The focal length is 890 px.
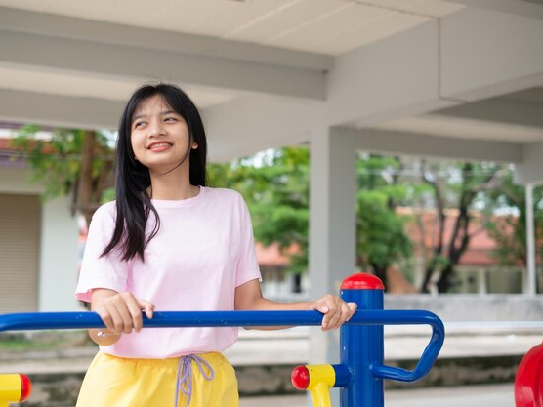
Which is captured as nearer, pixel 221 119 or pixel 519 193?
pixel 221 119

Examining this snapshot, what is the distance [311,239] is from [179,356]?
4.98m

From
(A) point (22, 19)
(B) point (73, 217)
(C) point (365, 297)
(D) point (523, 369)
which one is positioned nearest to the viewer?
(C) point (365, 297)

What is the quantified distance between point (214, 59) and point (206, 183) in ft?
13.0

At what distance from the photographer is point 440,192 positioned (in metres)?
23.8

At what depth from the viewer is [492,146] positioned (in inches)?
386

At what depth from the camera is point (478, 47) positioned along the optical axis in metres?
5.00

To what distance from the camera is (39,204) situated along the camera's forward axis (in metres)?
14.0

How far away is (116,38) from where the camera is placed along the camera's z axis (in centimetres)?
546

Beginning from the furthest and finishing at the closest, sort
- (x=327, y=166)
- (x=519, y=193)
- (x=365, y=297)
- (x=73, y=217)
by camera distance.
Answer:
(x=519, y=193), (x=73, y=217), (x=327, y=166), (x=365, y=297)

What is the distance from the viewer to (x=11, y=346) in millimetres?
11744

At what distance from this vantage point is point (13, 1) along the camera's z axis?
5.04 m

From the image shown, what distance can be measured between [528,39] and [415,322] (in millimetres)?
3086

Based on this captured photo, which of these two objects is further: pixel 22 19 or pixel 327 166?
pixel 327 166

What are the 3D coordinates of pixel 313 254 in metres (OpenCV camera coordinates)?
(0.31, 0.38, 6.65)

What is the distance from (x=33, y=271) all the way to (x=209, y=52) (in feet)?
29.6

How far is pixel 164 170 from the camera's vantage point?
1929 millimetres

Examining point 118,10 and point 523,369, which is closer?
point 523,369

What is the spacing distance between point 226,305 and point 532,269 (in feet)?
49.6

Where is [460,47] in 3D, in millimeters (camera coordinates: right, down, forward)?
(1083, -896, 5129)

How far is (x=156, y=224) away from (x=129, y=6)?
357 centimetres

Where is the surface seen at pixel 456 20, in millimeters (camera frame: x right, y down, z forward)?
(1067, -1059, 5160)

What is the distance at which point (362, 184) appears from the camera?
21.0 metres
